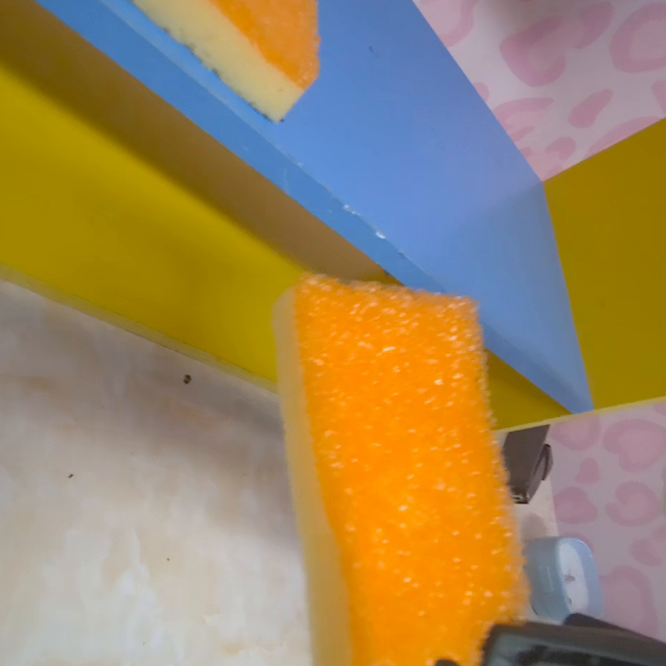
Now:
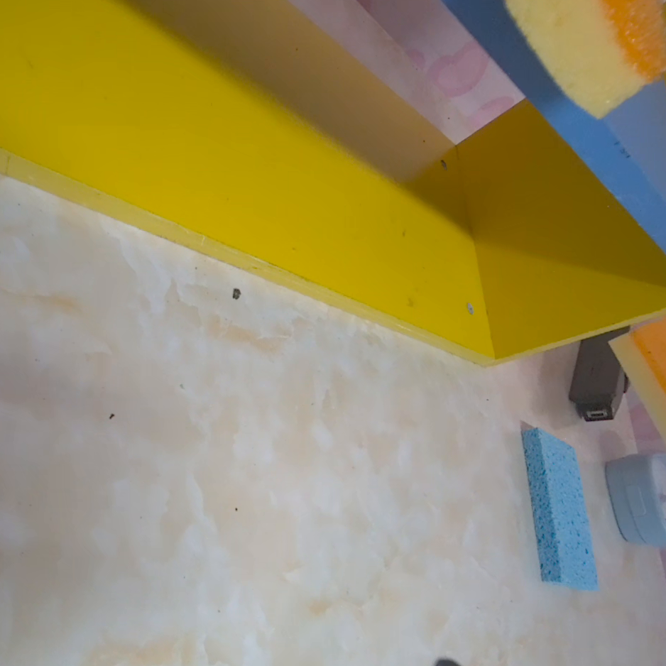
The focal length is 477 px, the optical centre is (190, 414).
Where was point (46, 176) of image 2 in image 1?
[38, 284]
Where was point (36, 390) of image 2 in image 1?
[11, 452]
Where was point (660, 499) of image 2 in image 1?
[566, 580]
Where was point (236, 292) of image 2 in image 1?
[187, 378]
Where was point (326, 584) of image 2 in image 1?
[241, 629]
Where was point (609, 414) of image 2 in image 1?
[525, 499]
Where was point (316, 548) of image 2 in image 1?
[235, 597]
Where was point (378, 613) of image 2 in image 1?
[285, 658]
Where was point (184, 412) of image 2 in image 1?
[131, 475]
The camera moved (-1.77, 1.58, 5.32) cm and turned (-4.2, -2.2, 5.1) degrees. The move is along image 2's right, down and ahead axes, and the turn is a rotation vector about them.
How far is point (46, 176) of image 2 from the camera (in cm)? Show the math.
In image 1: (38, 284)
Lens distortion: small, but non-square pixels can throw off triangulation
Estimated depth ≈ 19.5 cm
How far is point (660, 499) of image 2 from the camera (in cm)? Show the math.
In image 1: (566, 580)
Lens distortion: small, but non-square pixels can throw off triangulation
Estimated depth ≈ 48.8 cm
